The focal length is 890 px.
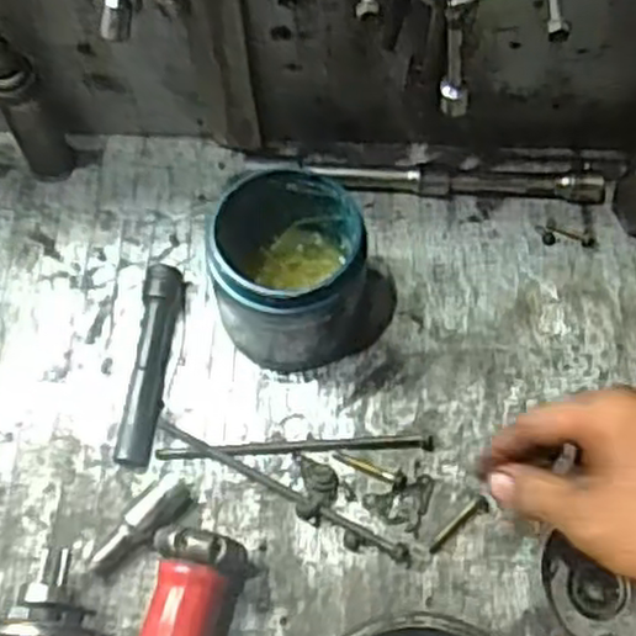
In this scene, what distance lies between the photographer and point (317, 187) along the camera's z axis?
523 millimetres

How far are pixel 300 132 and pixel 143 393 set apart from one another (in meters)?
0.223

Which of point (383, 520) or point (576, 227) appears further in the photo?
point (576, 227)

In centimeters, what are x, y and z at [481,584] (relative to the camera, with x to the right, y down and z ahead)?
(9.6, 15.6, 51.7)

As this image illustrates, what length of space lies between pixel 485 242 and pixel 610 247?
9.0 centimetres

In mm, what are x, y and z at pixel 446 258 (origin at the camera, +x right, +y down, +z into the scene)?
(91, -42, 617)

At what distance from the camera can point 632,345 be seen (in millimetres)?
585

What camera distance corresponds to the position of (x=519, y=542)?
526 mm

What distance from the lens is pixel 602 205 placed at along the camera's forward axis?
0.635m

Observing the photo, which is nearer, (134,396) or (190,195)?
(134,396)

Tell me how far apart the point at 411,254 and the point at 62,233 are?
243 millimetres

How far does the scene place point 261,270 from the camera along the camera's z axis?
23.01 inches

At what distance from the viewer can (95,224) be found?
0.633 meters

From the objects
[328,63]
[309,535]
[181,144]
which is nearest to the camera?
[309,535]

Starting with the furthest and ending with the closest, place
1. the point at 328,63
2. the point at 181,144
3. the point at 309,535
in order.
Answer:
the point at 181,144 > the point at 328,63 > the point at 309,535

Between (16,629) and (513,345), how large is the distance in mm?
338

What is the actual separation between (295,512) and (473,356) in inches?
6.09

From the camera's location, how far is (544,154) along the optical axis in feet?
2.209

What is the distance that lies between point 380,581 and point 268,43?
0.346 meters

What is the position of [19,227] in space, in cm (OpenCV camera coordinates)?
(-20.6, -6.3, 63.1)

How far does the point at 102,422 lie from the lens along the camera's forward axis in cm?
56.4

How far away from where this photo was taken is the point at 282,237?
595 millimetres
